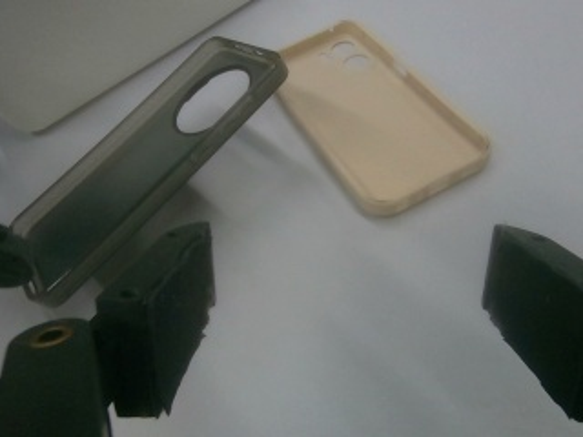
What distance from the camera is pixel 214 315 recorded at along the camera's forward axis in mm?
199

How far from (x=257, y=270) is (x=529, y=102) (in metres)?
0.188

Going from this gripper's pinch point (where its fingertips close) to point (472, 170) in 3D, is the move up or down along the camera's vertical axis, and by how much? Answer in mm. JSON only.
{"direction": "up", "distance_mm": 35}

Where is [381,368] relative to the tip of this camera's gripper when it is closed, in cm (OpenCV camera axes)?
(2.4, 5.6, 5.6)

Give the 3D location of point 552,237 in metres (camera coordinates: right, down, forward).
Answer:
(0.125, 0.009, 0.181)

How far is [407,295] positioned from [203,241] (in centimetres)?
12.1

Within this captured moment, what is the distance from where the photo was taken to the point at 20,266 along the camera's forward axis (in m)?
0.191

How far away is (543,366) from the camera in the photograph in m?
0.075

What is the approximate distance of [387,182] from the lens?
21.8 centimetres

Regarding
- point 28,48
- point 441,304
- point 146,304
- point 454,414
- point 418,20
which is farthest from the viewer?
point 418,20

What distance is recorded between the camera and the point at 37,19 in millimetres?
266

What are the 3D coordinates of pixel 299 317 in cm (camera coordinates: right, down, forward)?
(0.4, 4.7, 18.8)

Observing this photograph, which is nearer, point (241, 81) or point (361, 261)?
point (361, 261)

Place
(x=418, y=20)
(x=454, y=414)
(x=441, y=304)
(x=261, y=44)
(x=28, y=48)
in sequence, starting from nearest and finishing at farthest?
(x=454, y=414) < (x=441, y=304) < (x=28, y=48) < (x=418, y=20) < (x=261, y=44)

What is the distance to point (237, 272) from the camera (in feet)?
0.687

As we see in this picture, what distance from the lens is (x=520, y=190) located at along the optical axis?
0.651 ft

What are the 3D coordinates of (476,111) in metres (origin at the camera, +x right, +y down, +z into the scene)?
(0.112, -0.065, 0.234)

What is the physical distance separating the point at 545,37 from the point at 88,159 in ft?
0.989

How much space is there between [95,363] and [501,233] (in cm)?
8.5

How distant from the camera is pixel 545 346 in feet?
0.246

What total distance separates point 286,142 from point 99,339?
19.9 centimetres

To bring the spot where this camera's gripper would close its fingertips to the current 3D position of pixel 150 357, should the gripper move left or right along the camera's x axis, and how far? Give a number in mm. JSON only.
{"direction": "left", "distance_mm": 39}

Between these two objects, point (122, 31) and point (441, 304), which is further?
point (122, 31)

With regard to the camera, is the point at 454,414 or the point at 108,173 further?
the point at 108,173

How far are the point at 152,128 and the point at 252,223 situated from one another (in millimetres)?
76

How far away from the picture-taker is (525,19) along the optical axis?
27.1cm

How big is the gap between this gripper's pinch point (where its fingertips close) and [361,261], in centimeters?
8.9
